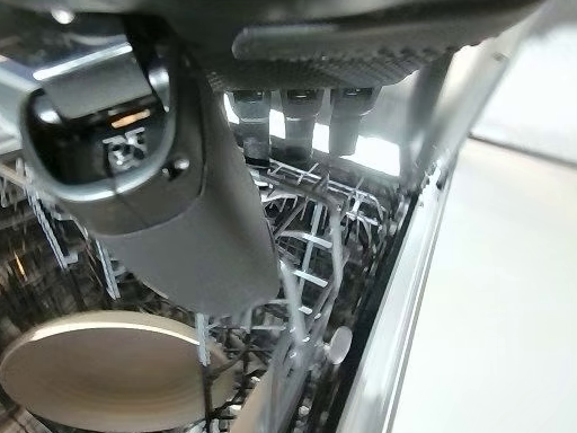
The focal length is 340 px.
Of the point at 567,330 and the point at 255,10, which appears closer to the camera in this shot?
the point at 255,10

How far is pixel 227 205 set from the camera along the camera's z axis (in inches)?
2.79

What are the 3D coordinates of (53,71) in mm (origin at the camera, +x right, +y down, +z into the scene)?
(-35, -21, 49)

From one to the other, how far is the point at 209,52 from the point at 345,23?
0.86 inches

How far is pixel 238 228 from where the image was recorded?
7.8 cm

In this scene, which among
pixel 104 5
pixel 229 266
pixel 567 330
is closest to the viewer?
pixel 104 5

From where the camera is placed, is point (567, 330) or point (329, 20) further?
point (567, 330)

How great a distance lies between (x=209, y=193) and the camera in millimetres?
64

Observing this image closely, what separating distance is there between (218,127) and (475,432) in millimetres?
274

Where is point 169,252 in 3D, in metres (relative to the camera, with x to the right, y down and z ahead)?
(-0.024, 0.007, 0.068)

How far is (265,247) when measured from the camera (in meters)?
0.09

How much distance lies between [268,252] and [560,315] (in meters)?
0.38

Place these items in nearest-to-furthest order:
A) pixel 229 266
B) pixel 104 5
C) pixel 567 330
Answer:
pixel 104 5, pixel 229 266, pixel 567 330

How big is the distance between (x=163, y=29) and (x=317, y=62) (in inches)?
1.04

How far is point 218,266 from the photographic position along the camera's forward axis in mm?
79

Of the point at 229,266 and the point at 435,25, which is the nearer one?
the point at 435,25

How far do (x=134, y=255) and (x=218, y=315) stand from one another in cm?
3.7

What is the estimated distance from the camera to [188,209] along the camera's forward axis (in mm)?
61

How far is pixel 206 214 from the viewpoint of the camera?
0.216ft

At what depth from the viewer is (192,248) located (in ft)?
0.23

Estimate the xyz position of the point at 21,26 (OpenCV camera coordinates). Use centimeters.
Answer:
(-3.9, -2.8, 4.8)

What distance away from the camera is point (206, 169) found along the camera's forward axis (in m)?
0.06
